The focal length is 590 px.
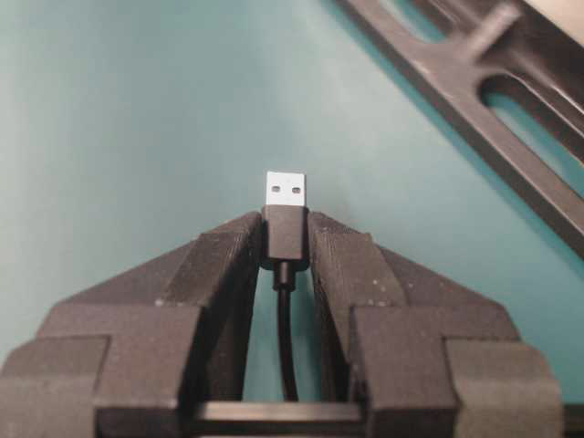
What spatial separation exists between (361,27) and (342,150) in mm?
62

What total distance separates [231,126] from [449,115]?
0.241 feet

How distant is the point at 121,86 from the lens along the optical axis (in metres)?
0.22

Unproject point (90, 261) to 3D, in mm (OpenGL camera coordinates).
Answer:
(-58, -10, -175)

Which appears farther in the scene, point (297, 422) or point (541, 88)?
point (541, 88)

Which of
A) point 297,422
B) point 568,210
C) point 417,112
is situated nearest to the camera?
point 297,422

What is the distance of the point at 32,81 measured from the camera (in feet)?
0.73

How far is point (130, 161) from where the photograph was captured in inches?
7.75

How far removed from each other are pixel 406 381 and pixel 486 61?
163 mm

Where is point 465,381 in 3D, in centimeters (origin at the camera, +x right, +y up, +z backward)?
(2.1, -1.8, -7.0)

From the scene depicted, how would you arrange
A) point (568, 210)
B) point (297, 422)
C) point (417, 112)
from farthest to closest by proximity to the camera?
point (417, 112)
point (568, 210)
point (297, 422)

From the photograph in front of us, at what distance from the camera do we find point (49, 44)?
0.24 meters

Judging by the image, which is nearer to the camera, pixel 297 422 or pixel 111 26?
pixel 297 422

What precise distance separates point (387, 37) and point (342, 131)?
4.3 cm

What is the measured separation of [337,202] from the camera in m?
0.18

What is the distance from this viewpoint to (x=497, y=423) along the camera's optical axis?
66mm

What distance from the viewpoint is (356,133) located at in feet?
0.66

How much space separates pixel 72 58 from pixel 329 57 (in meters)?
0.10

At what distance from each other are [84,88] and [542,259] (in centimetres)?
16.8

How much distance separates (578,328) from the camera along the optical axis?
0.511 ft

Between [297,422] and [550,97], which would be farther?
[550,97]

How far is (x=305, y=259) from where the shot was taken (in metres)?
0.16

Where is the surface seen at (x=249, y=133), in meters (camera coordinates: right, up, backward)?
(-0.013, 0.032, -0.202)
